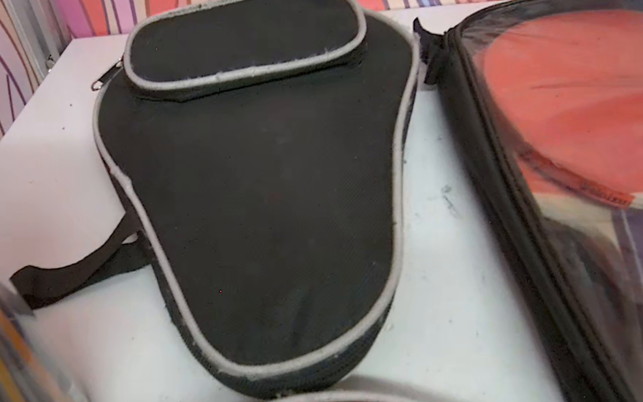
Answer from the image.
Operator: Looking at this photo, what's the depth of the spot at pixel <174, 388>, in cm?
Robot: 19.9 centimetres, roughly.
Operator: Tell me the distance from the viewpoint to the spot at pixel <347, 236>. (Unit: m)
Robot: 0.222 metres, roughly.
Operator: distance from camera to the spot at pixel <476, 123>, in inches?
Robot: Looks like 11.3 inches.
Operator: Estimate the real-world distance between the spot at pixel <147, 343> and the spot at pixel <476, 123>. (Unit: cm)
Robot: Best guess: 19.8 centimetres.
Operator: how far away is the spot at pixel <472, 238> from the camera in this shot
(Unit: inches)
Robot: Its depth is about 10.3 inches.
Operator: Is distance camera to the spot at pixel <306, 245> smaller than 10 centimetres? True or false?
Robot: False.
